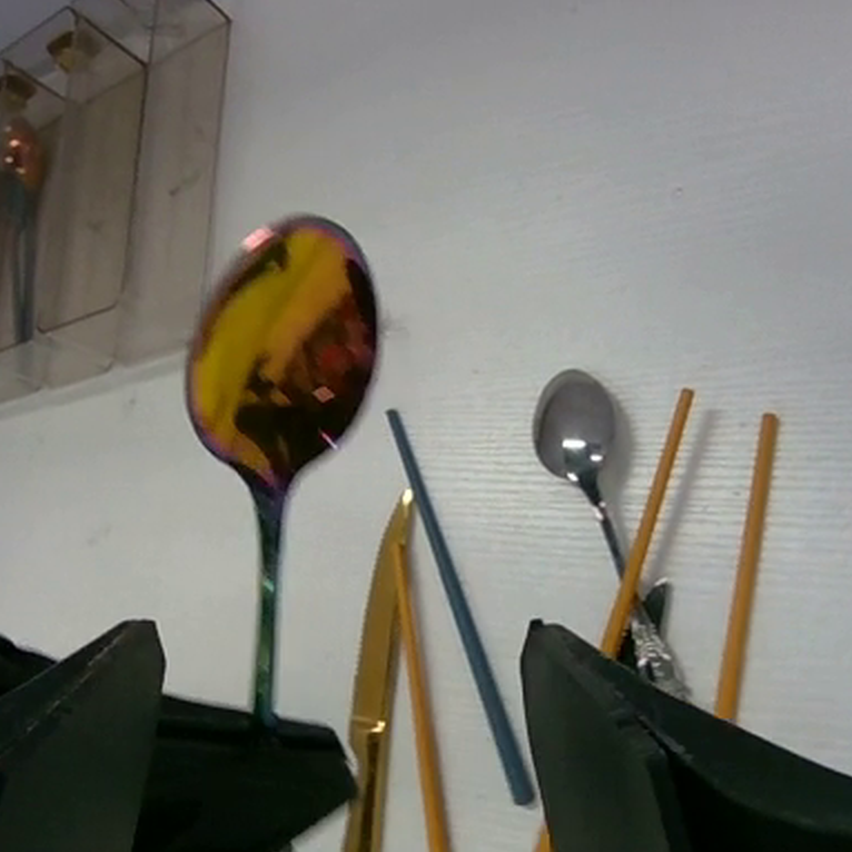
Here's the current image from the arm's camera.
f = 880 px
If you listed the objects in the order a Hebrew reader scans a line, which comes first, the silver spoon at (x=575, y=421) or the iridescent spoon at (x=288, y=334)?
The silver spoon
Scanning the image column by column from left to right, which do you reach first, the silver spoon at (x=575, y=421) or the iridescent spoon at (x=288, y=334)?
The iridescent spoon
